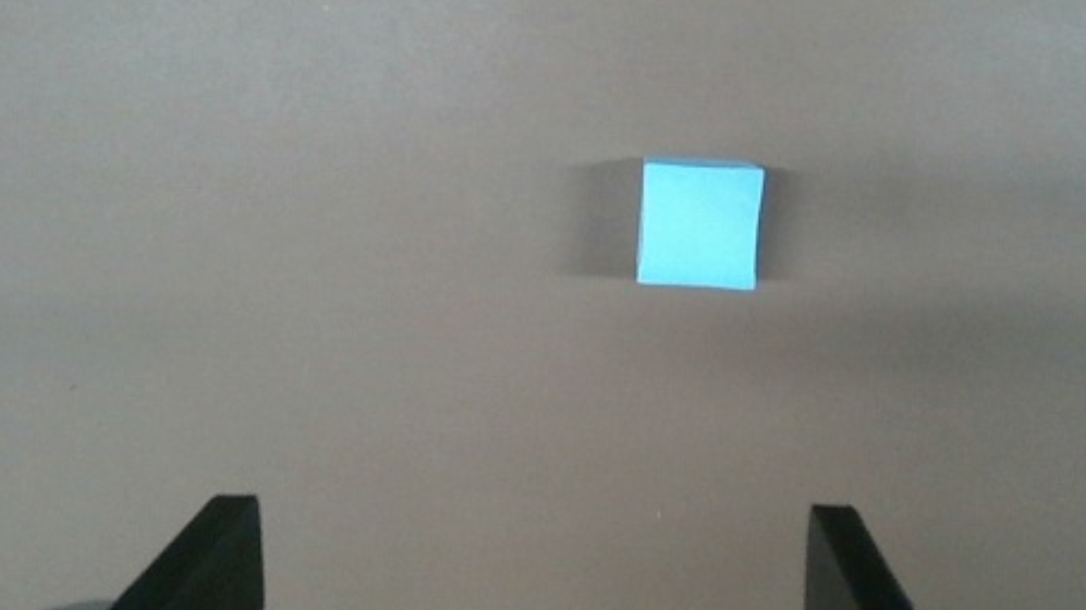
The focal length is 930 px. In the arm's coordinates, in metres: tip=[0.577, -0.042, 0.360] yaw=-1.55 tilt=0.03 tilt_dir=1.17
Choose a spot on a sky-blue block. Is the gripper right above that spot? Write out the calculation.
Sky-blue block: at (699, 214)
Where the gripper would land: (593, 266)
Offset right in the picture: about 0.055 m
Offset up in the picture: about 0.035 m
Picture right, in the arm's axes = (cos(yaw), sin(yaw)) = (cos(-1.55), sin(-1.55)) = (0.021, -1.000)
Picture up, in the arm's axes = (-sin(yaw), cos(yaw)) = (1.000, 0.021)
Move = offset right * picture right + offset up * picture up = 0.055 * (0.021, -1.000) + 0.035 * (1.000, 0.021) = (0.036, -0.054) m
Goal = tip + move = (0.577, -0.042) + (0.036, -0.054) = (0.613, -0.096) m
Length of the move = sqrt(0.036^2 + (-0.054)^2) = 0.065 m
Lined up (within 0.02 m)? 0.065 >= 0.02, so no
